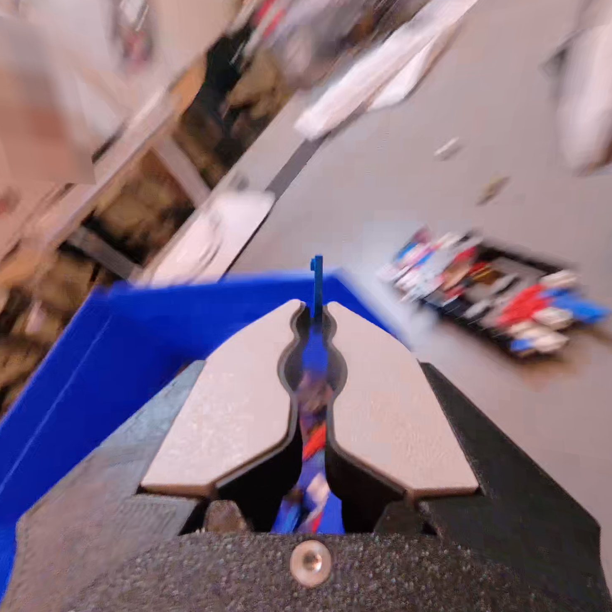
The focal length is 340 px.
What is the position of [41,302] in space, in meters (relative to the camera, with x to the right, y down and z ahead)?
(-1.770, -0.010, 2.340)

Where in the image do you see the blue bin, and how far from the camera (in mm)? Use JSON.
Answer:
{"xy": [124, 320], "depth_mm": 349}

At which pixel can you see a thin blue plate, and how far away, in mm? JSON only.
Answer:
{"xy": [316, 283], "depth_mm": 131}

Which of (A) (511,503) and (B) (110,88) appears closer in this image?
(A) (511,503)

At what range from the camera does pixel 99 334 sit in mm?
332

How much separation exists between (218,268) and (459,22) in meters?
0.452

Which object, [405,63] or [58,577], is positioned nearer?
[58,577]

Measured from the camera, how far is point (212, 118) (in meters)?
1.690

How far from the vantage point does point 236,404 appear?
3.11 inches

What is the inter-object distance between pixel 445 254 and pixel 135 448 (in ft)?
0.736

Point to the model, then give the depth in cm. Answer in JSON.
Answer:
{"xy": [494, 303], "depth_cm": 20.7}

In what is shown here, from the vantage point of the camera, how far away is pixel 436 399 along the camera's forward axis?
0.264 ft

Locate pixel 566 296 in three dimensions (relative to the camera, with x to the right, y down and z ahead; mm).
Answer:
(147, -4, 185)

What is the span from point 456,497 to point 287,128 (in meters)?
0.618

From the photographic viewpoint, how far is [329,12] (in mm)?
545

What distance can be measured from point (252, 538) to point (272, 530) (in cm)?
19.6

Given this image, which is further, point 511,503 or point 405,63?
point 405,63

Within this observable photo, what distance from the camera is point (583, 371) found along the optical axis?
0.568ft

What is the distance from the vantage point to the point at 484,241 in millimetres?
227

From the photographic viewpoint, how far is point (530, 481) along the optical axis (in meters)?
0.061
